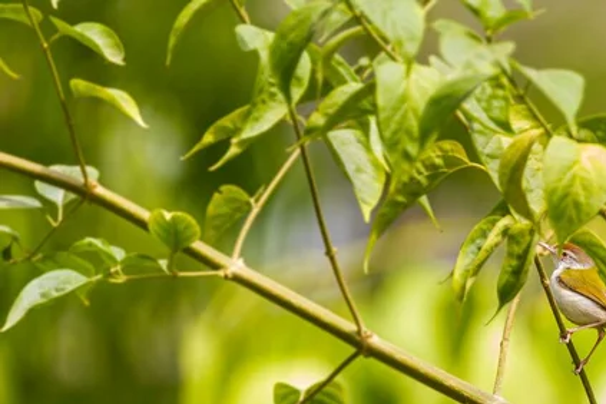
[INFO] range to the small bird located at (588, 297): 50.3 inches
